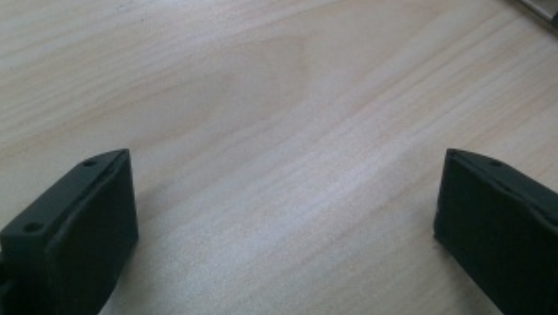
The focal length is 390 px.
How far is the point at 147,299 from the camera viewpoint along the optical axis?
0.096 m

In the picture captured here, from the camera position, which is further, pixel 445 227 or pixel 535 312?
pixel 445 227

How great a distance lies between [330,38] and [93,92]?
86 millimetres

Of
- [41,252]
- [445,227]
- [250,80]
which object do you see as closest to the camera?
[41,252]

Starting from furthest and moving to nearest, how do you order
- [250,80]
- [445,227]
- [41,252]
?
[250,80], [445,227], [41,252]

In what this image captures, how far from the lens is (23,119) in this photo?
0.116 metres

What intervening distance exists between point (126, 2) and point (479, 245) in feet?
0.461

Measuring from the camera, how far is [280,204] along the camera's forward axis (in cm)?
11.0

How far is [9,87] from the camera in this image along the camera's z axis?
0.121m

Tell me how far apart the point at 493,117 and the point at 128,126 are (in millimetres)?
117

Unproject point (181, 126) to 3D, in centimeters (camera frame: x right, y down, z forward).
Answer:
(-3.1, -1.0, 12.0)

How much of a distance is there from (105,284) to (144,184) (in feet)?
0.132

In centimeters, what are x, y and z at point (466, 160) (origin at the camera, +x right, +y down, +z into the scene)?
(4.1, 0.1, 8.7)

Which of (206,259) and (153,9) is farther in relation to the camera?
(153,9)

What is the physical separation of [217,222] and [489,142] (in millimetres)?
88

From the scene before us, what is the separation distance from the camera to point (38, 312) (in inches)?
2.33

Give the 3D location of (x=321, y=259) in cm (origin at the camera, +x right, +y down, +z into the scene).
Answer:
(1.1, 2.7, 10.4)

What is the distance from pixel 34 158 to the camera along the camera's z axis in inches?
4.35

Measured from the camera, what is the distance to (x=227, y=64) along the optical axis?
132mm

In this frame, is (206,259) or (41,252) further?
(206,259)

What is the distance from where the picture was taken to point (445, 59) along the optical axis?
14.0 cm

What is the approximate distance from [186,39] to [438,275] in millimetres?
110

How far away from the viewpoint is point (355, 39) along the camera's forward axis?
141 mm
